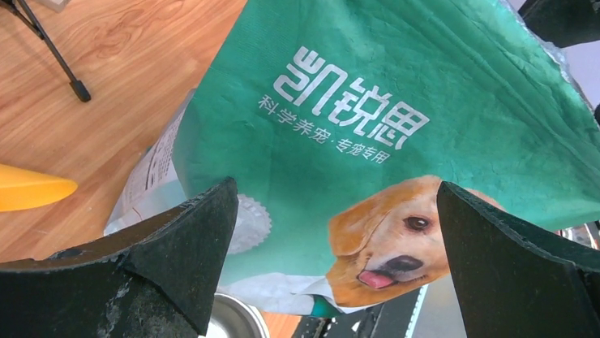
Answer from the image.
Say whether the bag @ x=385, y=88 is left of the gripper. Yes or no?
No

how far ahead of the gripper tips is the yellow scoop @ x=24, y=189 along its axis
About 5.8cm

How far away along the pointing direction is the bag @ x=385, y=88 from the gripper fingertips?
About 1.4cm

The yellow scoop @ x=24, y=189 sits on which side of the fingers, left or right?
Left

